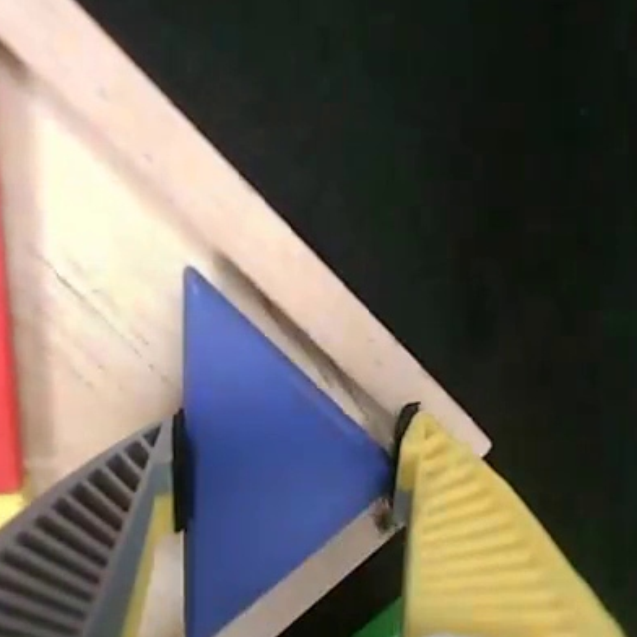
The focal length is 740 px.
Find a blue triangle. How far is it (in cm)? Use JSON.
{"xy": [283, 473], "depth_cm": 12.1}
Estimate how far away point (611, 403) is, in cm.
15.3
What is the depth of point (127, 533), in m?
0.096
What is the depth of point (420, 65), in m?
0.118
